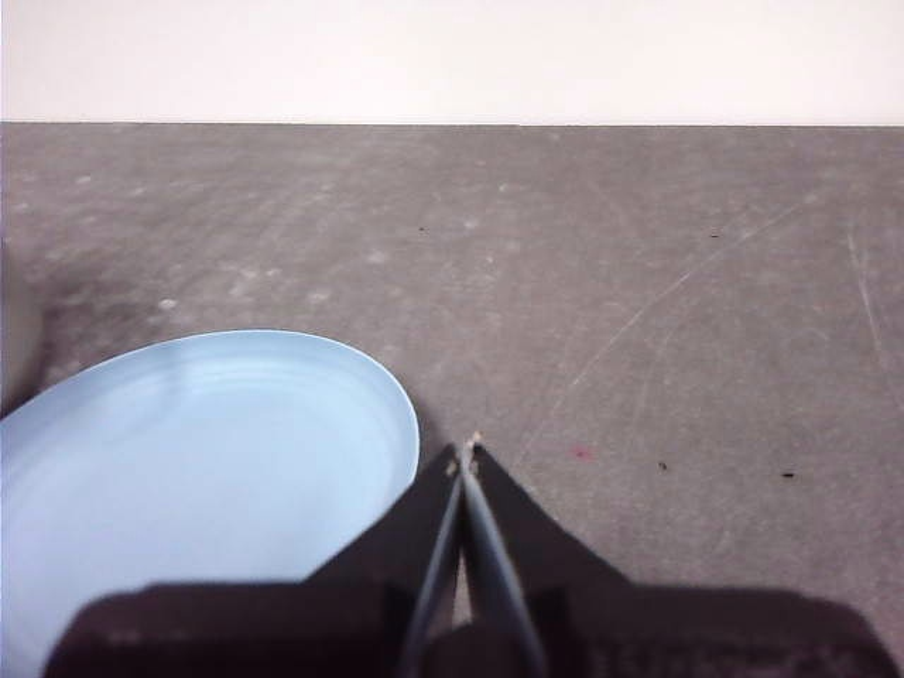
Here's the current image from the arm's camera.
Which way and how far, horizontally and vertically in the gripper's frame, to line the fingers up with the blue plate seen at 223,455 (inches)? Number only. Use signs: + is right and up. -4.5, -3.6
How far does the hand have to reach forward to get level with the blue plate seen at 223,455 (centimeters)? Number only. 14.8
